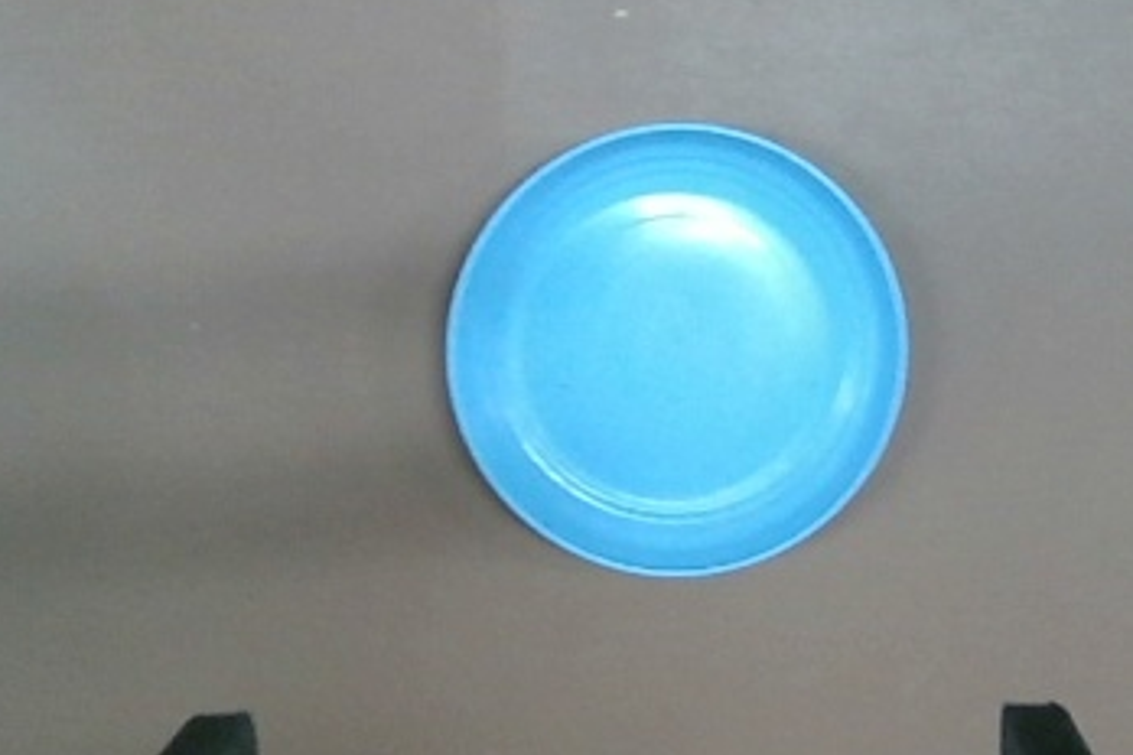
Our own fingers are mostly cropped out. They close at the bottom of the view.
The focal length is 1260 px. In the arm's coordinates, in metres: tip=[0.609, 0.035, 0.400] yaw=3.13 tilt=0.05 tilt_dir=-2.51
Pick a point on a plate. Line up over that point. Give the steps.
Plate: pixel (675, 323)
Spot straight below the gripper: (644, 333)
Offset right in the picture ≈ 0.014 m
Offset up in the picture ≈ 0.004 m
Picture right, in the arm's axes = (cos(yaw), sin(yaw)) = (cos(3.13), sin(3.13)) = (-1.000, 0.012)
Picture up, in the arm's axes = (-sin(yaw), cos(yaw)) = (-0.012, -1.000)
Move = offset right × picture right + offset up × picture up = 0.014 × (-1.000, 0.012) + 0.004 × (-0.012, -1.000) = (-0.014, -0.004) m
Goal = tip + move = (0.609, 0.035) + (-0.014, -0.004) = (0.595, 0.031) m
Length of the move = √((-0.014)² + (-0.004)²) = 0.015 m
Lined up to begin with (within 0.02 m)? 0.015 < 0.02, so yes
